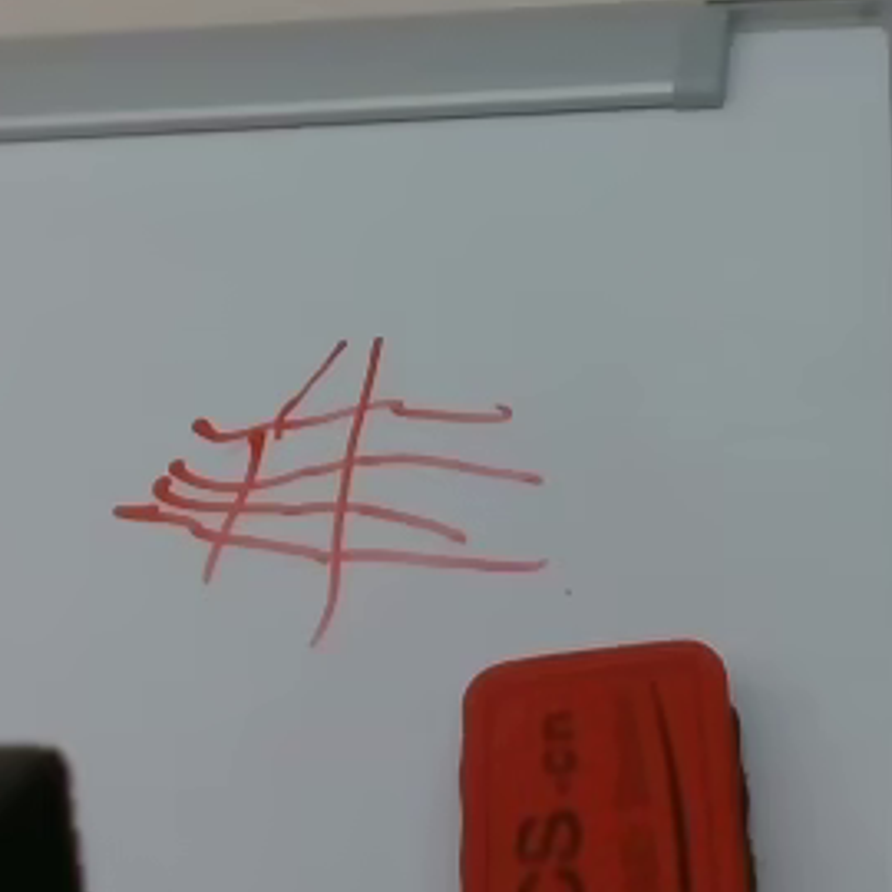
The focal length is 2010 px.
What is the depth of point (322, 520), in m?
0.498
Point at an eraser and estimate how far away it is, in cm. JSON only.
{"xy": [596, 870], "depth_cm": 39.4}
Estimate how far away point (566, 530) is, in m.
0.487
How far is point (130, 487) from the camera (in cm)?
51.2
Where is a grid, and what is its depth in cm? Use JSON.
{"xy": [341, 483], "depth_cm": 50.5}
